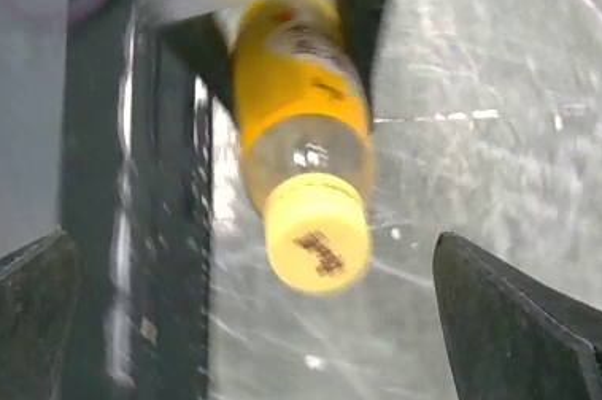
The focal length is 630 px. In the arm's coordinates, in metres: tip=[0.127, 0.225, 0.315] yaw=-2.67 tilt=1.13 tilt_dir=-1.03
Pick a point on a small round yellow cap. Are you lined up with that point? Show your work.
Small round yellow cap: at (316, 221)
Going straight down, the gripper lands at: (274, 259)
Error right in the image ≈ 0.013 m
Error up in the image ≈ 0.009 m
Image right, in the arm's axes = (cos(yaw), sin(yaw)) = (cos(-2.67), sin(-2.67)) = (-0.891, -0.454)
Image up, in the arm's axes = (-sin(yaw), cos(yaw)) = (0.454, -0.891)
Move = error right · image right + error up · image up = 0.013 · (-0.891, -0.454) + 0.009 · (0.454, -0.891) = (-0.007, -0.014) m
New position = tip + move = (0.127, 0.225) + (-0.007, -0.014) = (0.120, 0.211) m
Length of the move = √((-0.007)² + (-0.014)²) = 0.016 m
Lined up (within 0.02 m)? 0.016 < 0.02, so yes
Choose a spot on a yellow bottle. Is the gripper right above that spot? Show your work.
Yellow bottle: at (299, 94)
Going straight down, the gripper lands at: (274, 259)
Error right in the image ≈ 0.003 m
Error up in the image ≈ 0.061 m
Image right, in the arm's axes = (cos(yaw), sin(yaw)) = (cos(-2.67), sin(-2.67)) = (-0.891, -0.454)
Image up, in the arm's axes = (-sin(yaw), cos(yaw)) = (0.454, -0.891)
Move = error right · image right + error up · image up = 0.003 · (-0.891, -0.454) + 0.061 · (0.454, -0.891) = (0.025, -0.056) m
New position = tip + move = (0.127, 0.225) + (0.025, -0.056) = (0.152, 0.169) m
Length of the move = √(0.025² + (-0.056)²) = 0.061 m
Lined up (within 0.02 m)? 0.061 ≥ 0.02, so no
